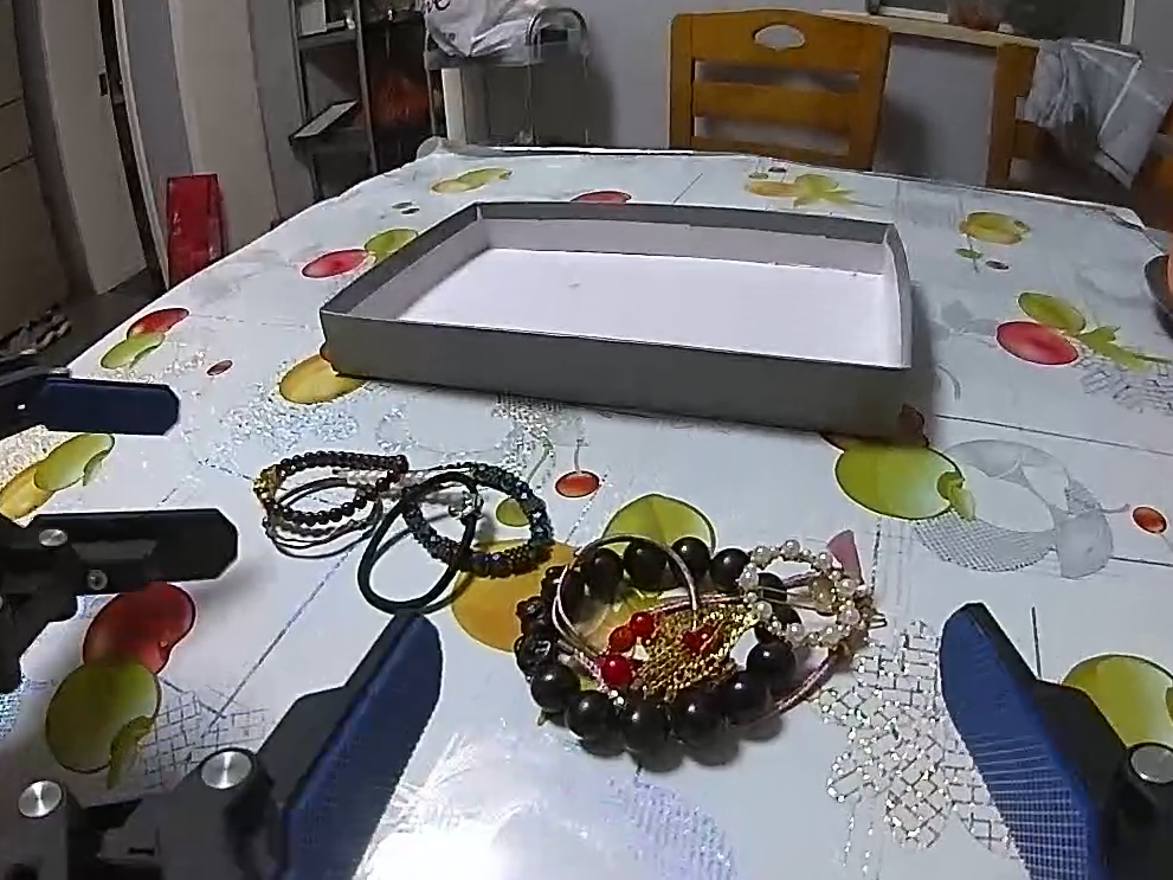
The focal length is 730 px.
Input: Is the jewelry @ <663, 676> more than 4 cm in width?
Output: yes
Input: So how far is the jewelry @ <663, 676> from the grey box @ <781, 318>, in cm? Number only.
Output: 25.8
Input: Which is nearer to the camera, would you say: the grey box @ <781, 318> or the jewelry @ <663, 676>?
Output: jewelry
